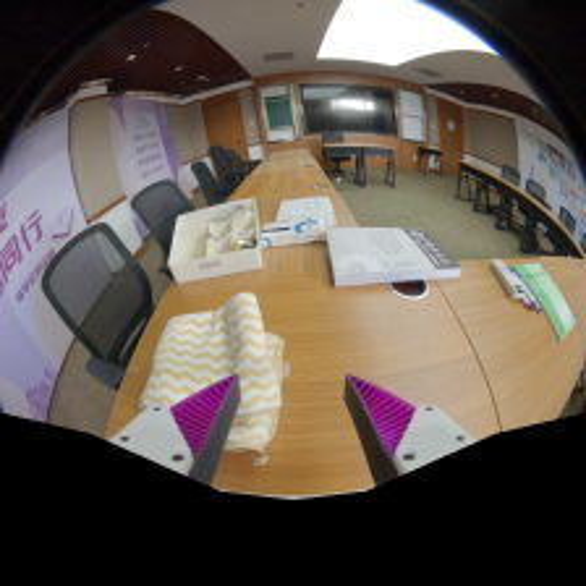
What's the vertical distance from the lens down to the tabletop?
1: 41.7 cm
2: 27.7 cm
2
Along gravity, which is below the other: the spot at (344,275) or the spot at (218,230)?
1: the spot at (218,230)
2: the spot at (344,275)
2
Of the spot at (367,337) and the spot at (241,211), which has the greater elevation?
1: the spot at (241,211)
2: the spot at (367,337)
1
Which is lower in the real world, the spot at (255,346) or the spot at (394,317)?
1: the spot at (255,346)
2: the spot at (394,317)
2
